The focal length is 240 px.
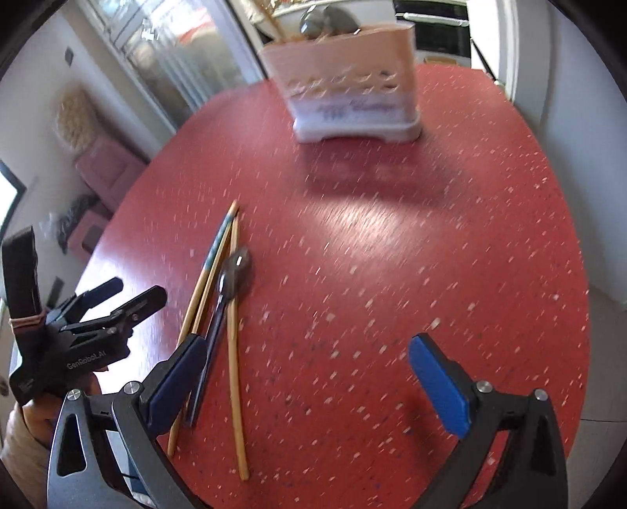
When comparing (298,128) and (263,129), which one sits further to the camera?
(263,129)

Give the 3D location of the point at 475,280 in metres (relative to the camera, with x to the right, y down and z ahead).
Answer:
(0.121, 0.009, 0.145)

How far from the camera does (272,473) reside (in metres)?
0.12

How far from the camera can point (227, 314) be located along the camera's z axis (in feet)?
0.62

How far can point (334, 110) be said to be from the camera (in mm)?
221

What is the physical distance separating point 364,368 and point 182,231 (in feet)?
0.84

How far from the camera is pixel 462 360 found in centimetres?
12.6

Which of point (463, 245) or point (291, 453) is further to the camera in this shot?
point (463, 245)

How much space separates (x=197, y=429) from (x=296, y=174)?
268 millimetres

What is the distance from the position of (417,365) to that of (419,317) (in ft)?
0.19

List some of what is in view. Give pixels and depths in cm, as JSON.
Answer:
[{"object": "holder", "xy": [349, 90], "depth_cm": 19.1}, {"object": "loose chopsticks", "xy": [211, 266], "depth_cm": 22.0}]

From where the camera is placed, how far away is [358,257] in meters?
0.18

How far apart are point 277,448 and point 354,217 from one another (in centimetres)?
19.2

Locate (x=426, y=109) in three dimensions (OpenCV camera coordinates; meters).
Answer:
(0.162, -0.217, 0.249)

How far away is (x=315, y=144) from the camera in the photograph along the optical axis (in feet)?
0.88

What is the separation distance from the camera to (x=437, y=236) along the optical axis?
17.0 cm

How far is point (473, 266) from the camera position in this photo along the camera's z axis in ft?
0.49

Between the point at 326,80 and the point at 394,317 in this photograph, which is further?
the point at 326,80
